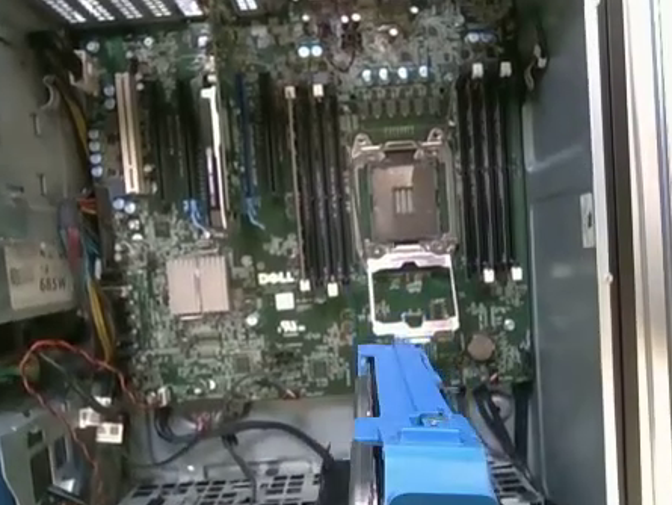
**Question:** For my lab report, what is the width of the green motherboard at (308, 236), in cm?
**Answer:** 30.7 centimetres

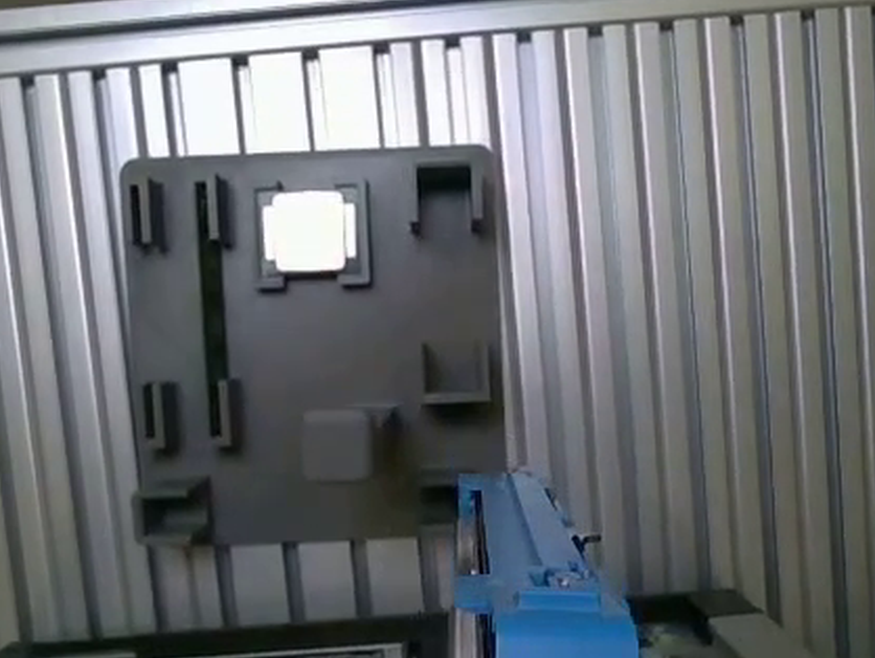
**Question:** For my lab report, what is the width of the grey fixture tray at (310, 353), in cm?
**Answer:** 20.6 centimetres

